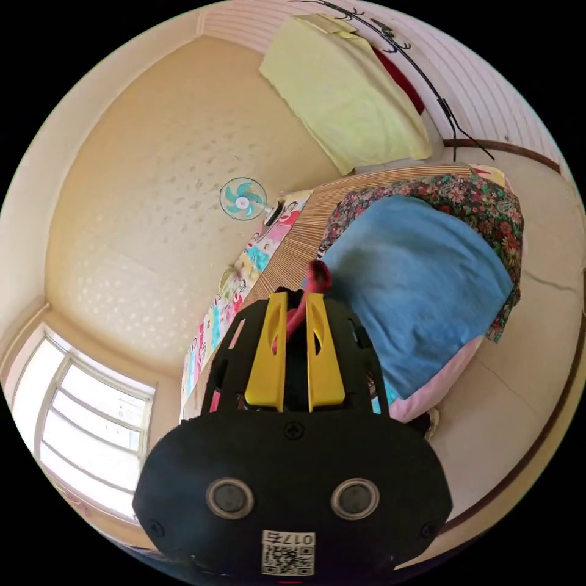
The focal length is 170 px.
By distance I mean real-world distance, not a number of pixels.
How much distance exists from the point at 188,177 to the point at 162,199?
319 millimetres

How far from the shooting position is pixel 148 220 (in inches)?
46.30

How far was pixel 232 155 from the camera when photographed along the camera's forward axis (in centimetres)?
113.8

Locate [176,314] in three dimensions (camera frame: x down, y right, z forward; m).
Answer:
(0.171, -1.338, 1.735)

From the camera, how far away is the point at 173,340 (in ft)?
6.147

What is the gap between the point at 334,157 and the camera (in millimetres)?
1330

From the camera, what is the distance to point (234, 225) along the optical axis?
1482mm

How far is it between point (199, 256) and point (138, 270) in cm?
72.4

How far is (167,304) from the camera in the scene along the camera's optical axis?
164.1cm

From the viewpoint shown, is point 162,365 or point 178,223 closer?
point 178,223

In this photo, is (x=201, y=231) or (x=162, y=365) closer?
(x=201, y=231)

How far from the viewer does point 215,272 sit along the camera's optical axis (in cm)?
165.6

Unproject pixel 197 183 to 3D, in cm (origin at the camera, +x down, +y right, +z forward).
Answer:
(-102.7, -83.4, 117.9)

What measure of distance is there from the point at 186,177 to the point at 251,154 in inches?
24.01

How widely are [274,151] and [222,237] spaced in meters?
0.952

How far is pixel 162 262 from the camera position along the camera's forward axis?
141.5 centimetres

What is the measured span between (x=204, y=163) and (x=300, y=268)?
137.3cm

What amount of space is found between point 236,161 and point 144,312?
1892 mm

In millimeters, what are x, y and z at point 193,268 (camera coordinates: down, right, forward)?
(-313, -994, 1563)

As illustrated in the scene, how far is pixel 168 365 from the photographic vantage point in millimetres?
2014
